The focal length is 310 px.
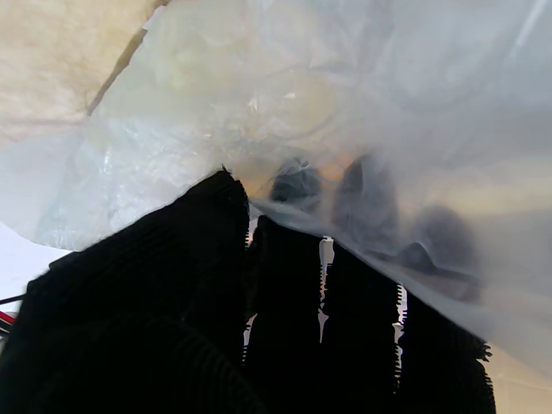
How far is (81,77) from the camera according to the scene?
0.220 meters

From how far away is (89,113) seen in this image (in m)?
0.273

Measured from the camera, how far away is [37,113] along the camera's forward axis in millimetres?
268

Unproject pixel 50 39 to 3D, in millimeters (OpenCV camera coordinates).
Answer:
(-124, -92, 176)

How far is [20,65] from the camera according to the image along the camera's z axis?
0.196 metres

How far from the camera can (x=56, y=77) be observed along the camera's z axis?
0.217 metres

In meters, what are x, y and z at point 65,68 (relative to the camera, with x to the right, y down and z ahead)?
(-0.136, -0.089, 0.207)

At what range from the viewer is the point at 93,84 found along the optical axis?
231 millimetres

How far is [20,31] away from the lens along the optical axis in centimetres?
16.6

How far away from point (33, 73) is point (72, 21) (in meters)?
0.069

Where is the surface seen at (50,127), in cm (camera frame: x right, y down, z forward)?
(-21.3, -7.4, 30.2)

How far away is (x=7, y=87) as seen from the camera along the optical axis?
0.714ft

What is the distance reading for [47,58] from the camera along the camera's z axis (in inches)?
7.60
